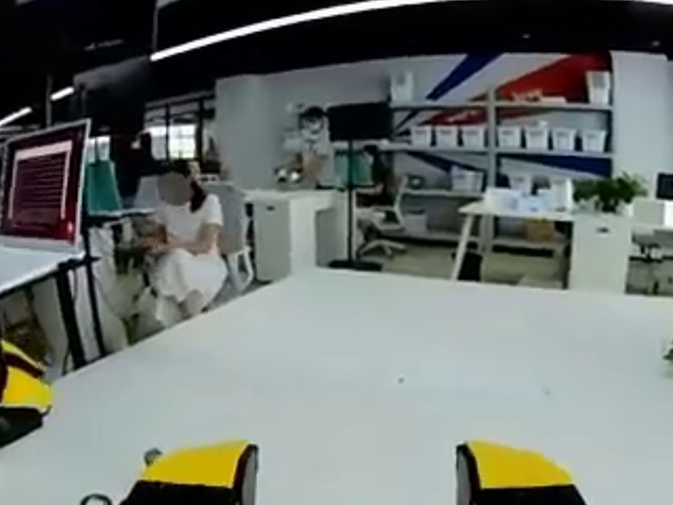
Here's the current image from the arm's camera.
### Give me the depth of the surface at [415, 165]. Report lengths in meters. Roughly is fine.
6.28

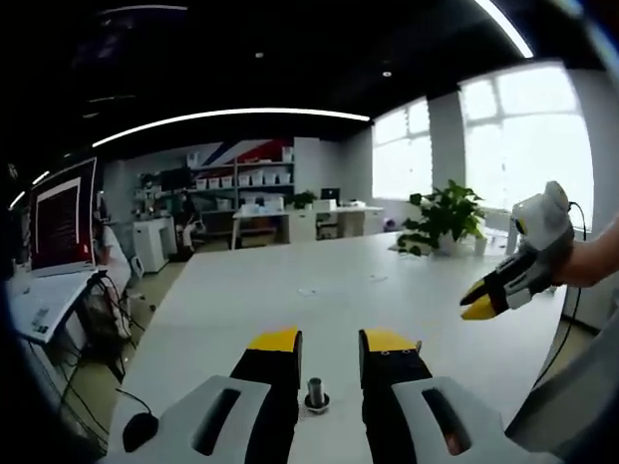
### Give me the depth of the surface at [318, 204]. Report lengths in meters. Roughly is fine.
3.46

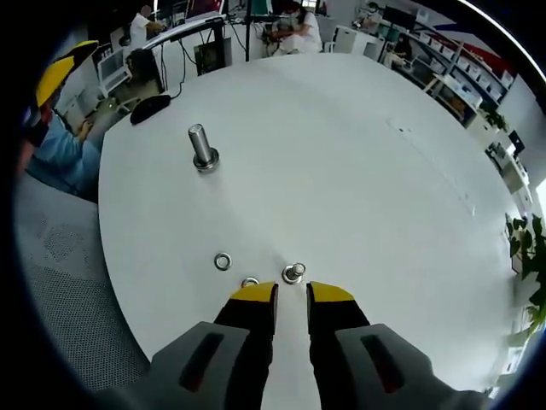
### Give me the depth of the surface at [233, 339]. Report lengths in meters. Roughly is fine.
0.05

